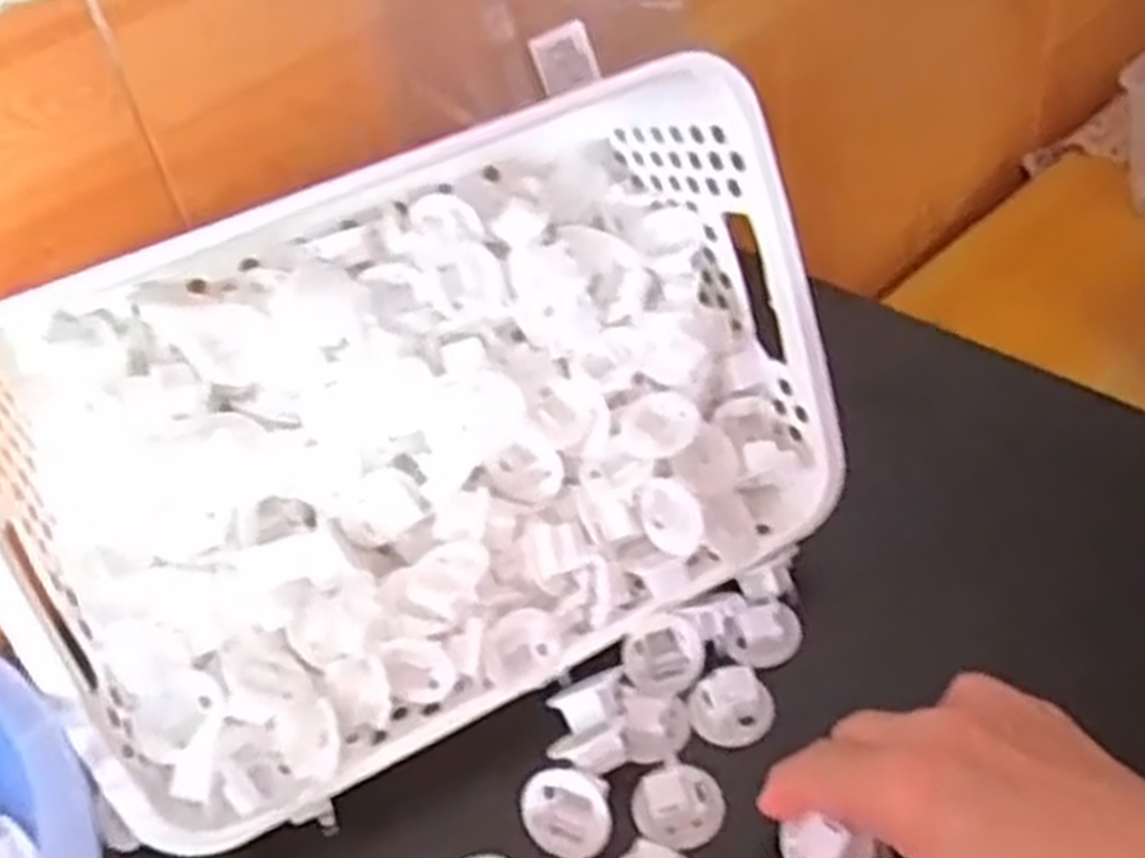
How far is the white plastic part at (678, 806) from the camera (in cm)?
43.1
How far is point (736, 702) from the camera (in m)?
0.45
